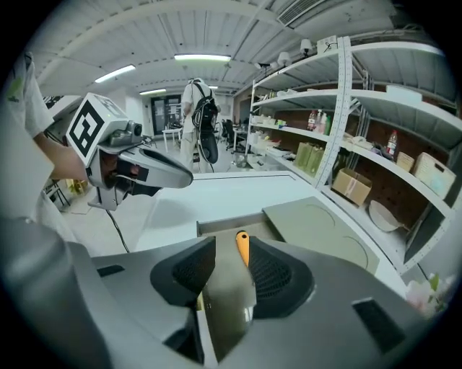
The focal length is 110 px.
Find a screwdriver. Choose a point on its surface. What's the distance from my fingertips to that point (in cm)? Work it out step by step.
Where the fingertips would meet: at (225, 236), depth ≈ 10.7 cm
Screwdriver: at (243, 248), depth ≈ 16.7 cm
Ahead = object depth - fingertip depth = 16.7 - 10.7 = 6.0 cm
Right of the fingertips ≈ 2.7 cm
Down from the fingertips ≈ 5.3 cm
Distance = sqrt(ahead^2 + right^2 + down^2) = sqrt(6.0^2 + 2.7^2 + 5.3^2) = 8.4 cm
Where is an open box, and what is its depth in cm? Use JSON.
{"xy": [224, 225], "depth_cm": 21.2}
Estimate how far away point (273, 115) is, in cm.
224.6
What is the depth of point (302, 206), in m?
0.23
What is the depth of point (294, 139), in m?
1.78
